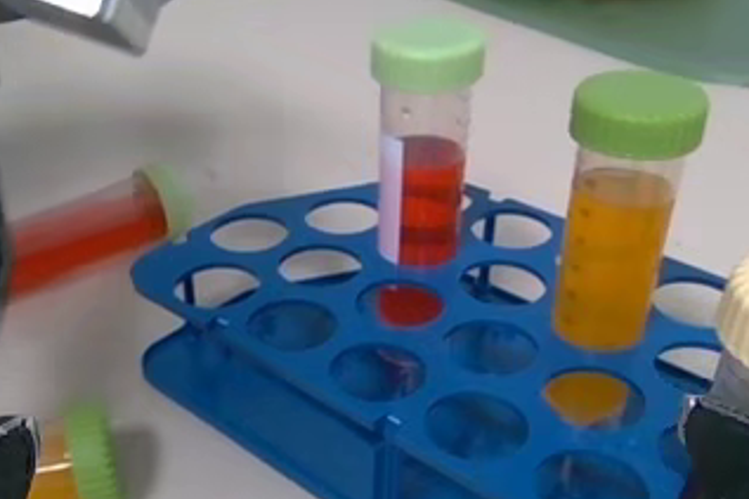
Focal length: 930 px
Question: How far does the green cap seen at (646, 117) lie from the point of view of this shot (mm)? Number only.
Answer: 229

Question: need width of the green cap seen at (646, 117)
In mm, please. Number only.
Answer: 32

